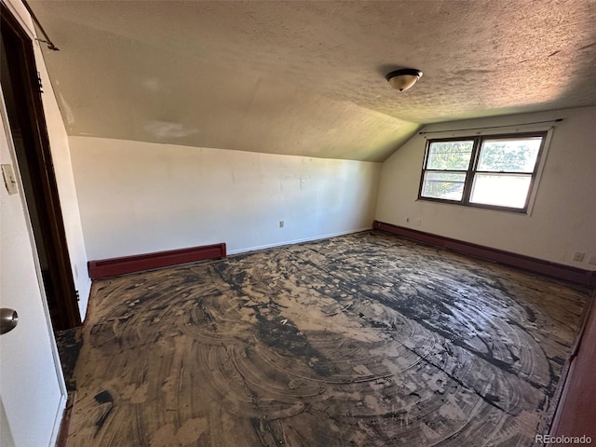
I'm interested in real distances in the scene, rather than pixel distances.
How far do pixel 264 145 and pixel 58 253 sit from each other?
103 inches

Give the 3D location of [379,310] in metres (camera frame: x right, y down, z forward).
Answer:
(0.81, 0.87, 2.39)

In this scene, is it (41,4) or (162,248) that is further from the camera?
(162,248)

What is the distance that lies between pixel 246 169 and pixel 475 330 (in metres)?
3.33

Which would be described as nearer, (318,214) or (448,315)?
(448,315)

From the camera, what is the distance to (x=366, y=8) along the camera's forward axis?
1334 millimetres

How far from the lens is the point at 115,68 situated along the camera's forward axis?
6.41 ft

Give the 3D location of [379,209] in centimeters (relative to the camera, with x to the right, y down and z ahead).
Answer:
(190, -34, 561)

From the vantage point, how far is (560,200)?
128 inches

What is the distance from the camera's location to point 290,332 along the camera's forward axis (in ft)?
6.62

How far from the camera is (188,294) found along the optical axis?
2.53 meters

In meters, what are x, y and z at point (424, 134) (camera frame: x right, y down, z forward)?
(2.40, -1.69, 4.59)

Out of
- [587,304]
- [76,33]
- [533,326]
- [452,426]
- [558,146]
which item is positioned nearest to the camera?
[452,426]

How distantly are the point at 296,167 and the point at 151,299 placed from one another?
2.88 meters

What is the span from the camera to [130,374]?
155cm

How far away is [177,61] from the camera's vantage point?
202cm

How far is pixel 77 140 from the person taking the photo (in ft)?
8.20

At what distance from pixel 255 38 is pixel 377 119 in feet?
8.65

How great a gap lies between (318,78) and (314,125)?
1.05 m

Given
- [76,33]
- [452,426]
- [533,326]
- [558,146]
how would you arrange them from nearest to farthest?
[452,426] → [76,33] → [533,326] → [558,146]

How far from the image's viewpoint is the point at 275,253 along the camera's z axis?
3.88 meters

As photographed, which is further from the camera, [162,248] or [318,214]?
[318,214]

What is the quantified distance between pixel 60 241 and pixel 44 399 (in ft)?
3.78
